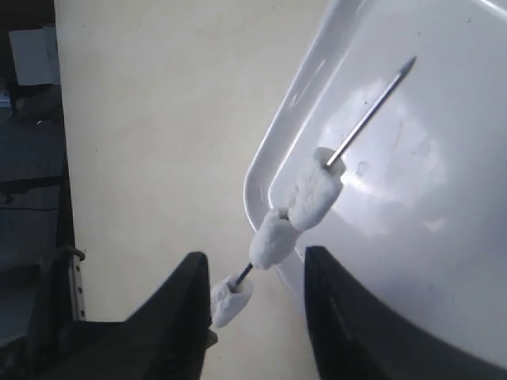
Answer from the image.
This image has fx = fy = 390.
How should I move, left or right, to get my gripper in line with the metal skewer at <409, 65>? Right
Vertical misalignment, gripper frame, to the metal skewer at <409, 65>: how much and which way? Up 5.7 cm
What forward distance along the approach axis separates the fingertips from the metal skewer at <409, 65>? 8.5 cm
